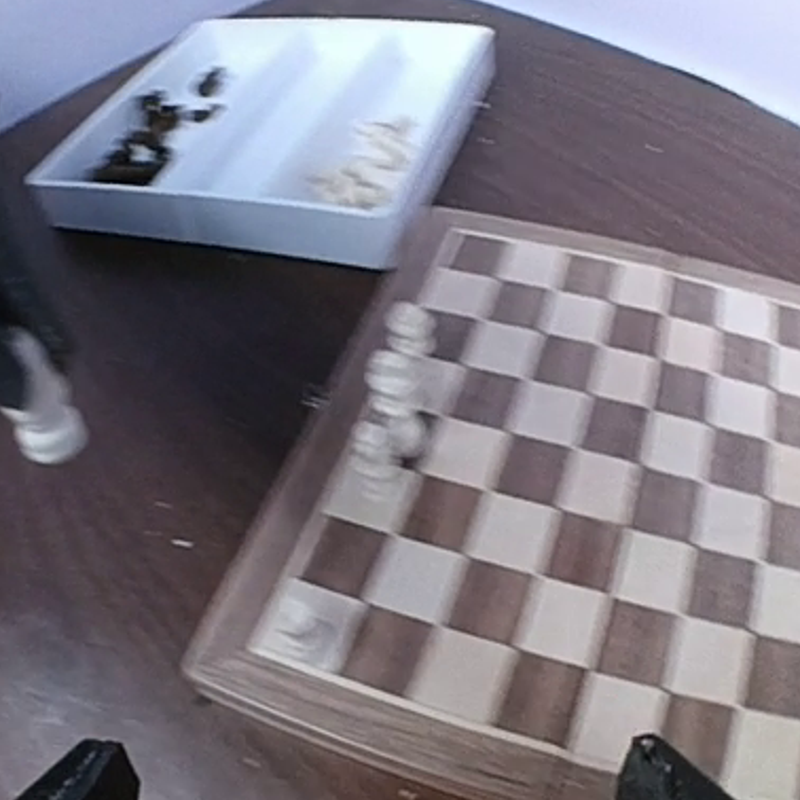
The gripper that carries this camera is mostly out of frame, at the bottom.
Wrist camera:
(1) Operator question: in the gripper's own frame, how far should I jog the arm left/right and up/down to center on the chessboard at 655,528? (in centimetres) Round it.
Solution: right 12, down 7
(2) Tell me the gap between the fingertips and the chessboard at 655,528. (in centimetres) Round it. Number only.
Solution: 21
